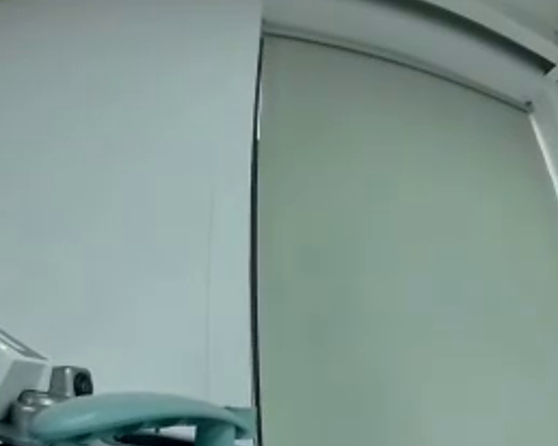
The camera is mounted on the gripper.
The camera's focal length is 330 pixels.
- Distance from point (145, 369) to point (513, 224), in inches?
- about 61 in
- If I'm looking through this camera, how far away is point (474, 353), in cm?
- about 98 cm
